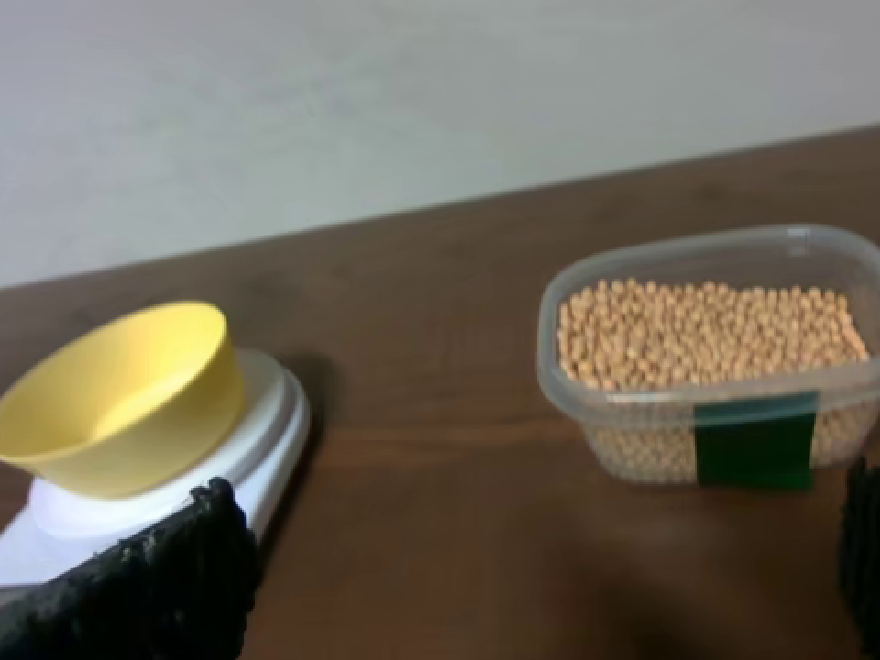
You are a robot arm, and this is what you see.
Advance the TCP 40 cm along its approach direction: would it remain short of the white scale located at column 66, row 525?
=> no
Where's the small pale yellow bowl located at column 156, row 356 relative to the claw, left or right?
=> left
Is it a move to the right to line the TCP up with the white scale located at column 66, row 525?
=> no
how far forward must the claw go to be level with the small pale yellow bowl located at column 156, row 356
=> ~23.9 cm
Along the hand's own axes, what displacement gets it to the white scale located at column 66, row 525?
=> 23.5 cm left, 14.3 cm down, 15.5 cm forward
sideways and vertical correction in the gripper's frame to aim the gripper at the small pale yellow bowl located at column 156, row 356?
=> 22.5 cm left, 9.1 cm down
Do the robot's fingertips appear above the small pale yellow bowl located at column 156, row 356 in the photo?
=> no
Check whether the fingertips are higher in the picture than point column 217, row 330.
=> no
